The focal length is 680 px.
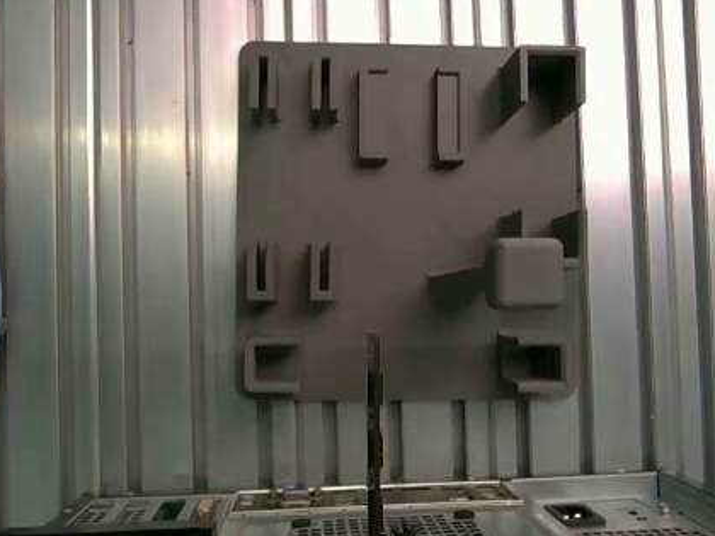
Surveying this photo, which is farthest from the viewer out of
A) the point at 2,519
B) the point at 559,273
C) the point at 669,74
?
the point at 669,74

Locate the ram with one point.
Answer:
(373, 419)

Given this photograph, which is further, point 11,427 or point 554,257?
point 11,427

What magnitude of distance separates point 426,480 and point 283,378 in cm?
11.0

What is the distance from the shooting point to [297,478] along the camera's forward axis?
1.316 ft

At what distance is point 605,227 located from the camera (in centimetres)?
42.6

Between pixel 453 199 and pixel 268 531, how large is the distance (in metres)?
0.22

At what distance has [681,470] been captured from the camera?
420mm

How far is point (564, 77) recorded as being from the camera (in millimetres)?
404

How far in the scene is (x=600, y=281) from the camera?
424 millimetres

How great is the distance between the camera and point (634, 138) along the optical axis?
43.3 centimetres

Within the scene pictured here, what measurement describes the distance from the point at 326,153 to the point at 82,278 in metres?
0.17

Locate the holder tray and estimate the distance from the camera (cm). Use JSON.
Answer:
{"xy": [404, 215], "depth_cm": 41.1}

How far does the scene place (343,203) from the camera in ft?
1.34

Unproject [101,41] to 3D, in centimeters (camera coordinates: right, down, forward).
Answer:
(-15.7, -13.9, 41.0)

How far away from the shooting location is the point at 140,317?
0.40 metres

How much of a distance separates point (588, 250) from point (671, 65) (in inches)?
5.20

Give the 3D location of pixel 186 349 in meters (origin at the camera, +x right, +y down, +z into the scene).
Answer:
(-0.103, 0.049, 0.402)
